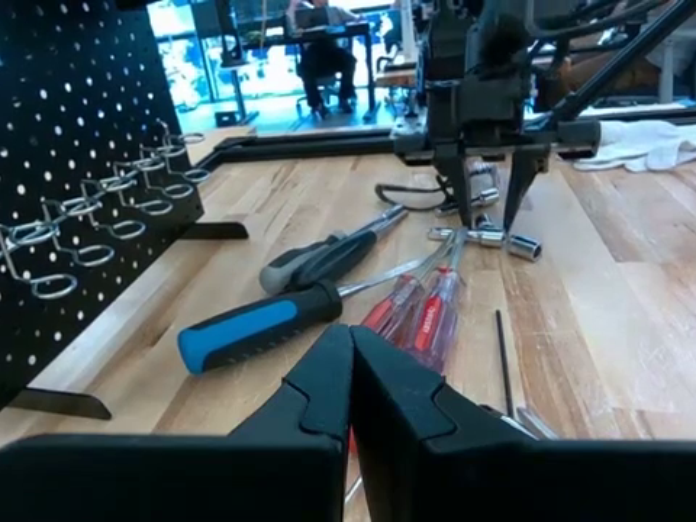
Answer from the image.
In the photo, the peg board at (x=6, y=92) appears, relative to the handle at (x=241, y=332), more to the left.
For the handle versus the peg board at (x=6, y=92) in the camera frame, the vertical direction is down.
